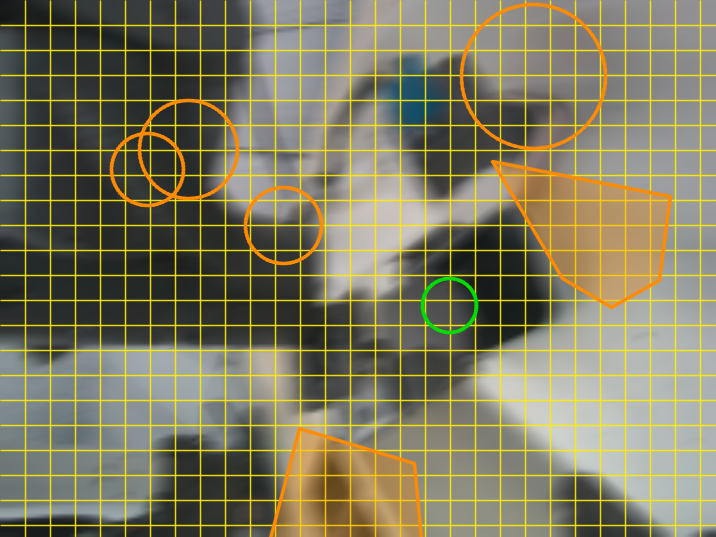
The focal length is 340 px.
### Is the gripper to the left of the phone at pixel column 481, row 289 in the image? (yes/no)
Yes

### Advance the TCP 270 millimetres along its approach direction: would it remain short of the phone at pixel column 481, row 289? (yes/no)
No

